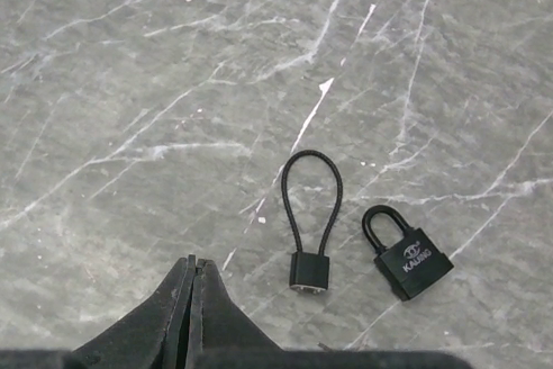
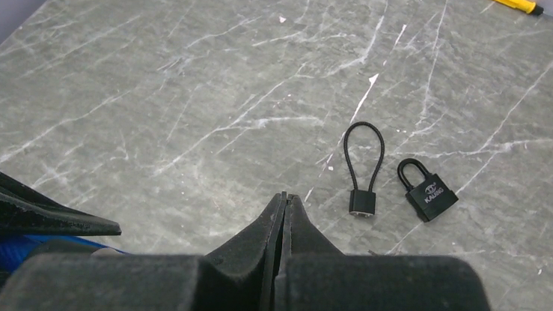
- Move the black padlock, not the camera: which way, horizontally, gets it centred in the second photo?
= left
